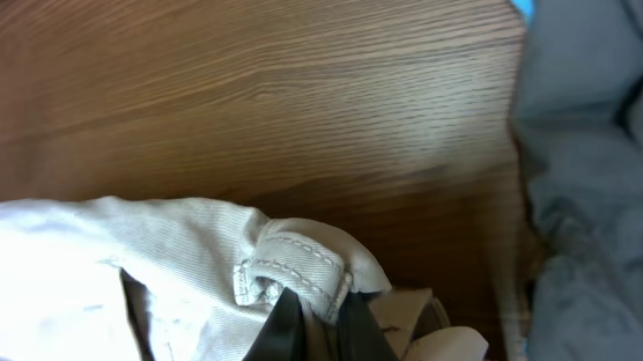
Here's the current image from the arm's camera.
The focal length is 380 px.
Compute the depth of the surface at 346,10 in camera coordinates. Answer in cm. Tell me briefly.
30.3 cm, roughly.
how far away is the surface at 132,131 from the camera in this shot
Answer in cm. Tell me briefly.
39.7 cm or so.
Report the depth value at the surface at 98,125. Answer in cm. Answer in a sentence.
The camera is 41.3 cm from the surface at 98,125.
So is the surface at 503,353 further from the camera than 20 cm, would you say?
Yes.
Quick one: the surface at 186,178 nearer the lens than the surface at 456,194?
No.
